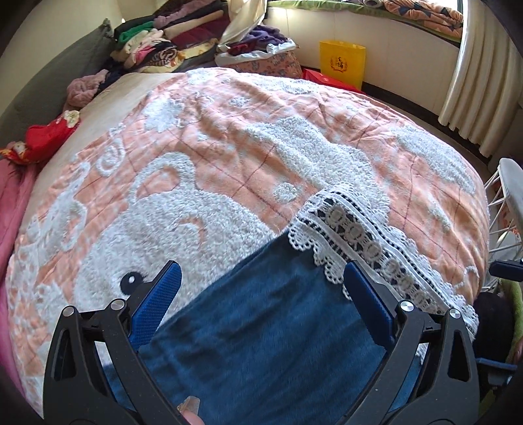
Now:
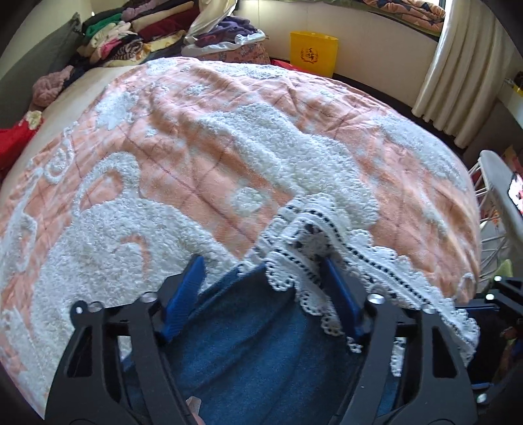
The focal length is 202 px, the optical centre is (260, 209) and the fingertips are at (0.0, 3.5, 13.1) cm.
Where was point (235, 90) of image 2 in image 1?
[274, 104]
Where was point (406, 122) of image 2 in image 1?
[421, 132]
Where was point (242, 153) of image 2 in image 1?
[282, 157]
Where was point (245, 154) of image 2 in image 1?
[285, 158]
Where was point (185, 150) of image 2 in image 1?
[235, 153]
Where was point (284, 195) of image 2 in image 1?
[314, 189]
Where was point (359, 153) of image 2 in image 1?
[375, 159]
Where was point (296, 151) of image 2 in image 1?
[325, 157]
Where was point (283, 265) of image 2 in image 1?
[305, 231]
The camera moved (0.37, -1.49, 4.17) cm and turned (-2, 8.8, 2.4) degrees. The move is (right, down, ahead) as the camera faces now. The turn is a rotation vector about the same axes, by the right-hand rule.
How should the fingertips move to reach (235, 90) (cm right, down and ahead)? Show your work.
Same point in image 1: (274, 104)
Lens distortion: too large to triangulate
Depth ≈ 21.3 cm
Right of the camera ≈ -3.0 cm
Down from the camera ≈ -14.3 cm
From the fingertips = (right, down, depth) - fingertips = (-3.0, -14.3, 21.3) - (0.0, 3.5, 13.1) = (-3.0, -17.8, 8.2) cm
If I closed now, would that point be between the fingertips? no
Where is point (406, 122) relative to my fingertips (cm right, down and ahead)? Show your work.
Same point in image 1: (421, 132)
Lens distortion: too large to triangulate
Depth ≈ 20.4 cm
Right of the camera ≈ 20.0 cm
Down from the camera ≈ -11.9 cm
From the fingertips = (right, down, depth) - fingertips = (20.0, -11.9, 20.4) - (0.0, 3.5, 13.1) = (20.0, -15.4, 7.3) cm
If I closed now, would that point be between the fingertips? no
